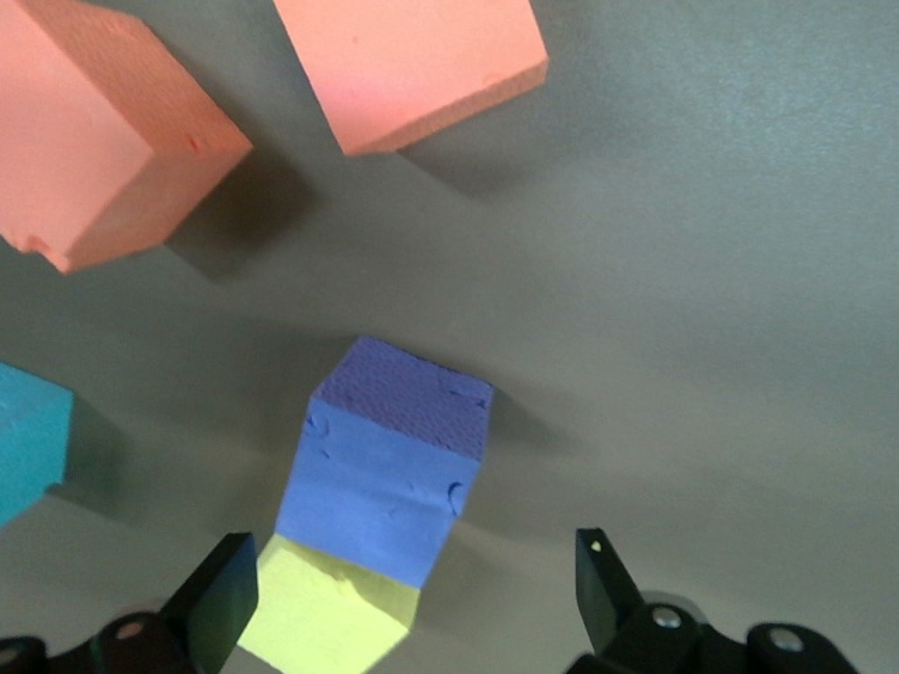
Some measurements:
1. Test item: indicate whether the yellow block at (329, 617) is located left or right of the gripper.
Left
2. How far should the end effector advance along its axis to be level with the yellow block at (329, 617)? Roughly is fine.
About 4 centimetres
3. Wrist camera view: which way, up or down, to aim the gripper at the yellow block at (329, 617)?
Down
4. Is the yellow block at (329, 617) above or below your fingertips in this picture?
Below
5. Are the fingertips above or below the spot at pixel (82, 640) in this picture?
Above
